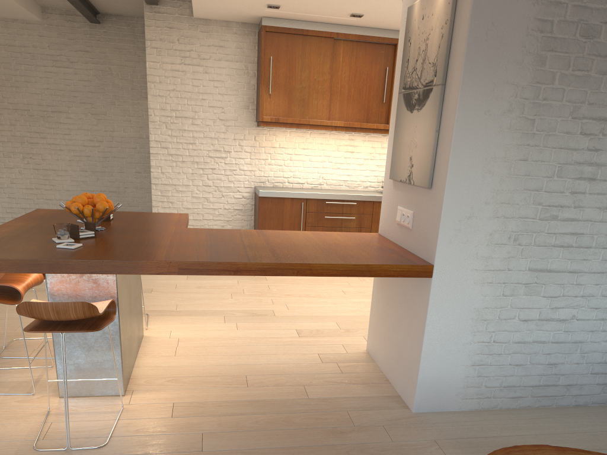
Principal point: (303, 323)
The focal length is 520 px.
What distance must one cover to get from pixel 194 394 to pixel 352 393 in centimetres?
100

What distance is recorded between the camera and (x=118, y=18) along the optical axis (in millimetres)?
7271

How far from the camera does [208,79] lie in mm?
6340

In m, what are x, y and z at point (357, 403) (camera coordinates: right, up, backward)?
(0.33, -0.49, -3.22)

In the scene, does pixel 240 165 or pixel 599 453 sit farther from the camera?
pixel 240 165

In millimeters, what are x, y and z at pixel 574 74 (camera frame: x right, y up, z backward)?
(1369, 1262, -2614)

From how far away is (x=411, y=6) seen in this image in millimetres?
3070

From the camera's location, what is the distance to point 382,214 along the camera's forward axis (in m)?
3.68

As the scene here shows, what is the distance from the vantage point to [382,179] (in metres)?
7.13

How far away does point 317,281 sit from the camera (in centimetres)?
597

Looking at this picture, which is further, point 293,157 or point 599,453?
point 293,157

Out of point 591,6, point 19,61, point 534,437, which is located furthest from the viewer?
point 19,61

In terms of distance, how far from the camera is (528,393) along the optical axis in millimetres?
3243

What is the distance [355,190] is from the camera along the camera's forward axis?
7.08m

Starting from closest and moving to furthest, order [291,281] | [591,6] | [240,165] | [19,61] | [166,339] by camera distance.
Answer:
[591,6]
[166,339]
[291,281]
[240,165]
[19,61]

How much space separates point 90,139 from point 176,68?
226cm

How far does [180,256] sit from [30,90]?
6441 millimetres

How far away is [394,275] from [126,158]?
21.1 ft

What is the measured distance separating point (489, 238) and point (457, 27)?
107cm

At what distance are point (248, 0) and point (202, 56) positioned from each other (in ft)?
4.06

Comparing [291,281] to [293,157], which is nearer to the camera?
[291,281]

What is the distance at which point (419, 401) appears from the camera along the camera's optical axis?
10.3 feet

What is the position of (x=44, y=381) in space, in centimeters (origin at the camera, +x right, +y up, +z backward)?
(-164, -36, -326)
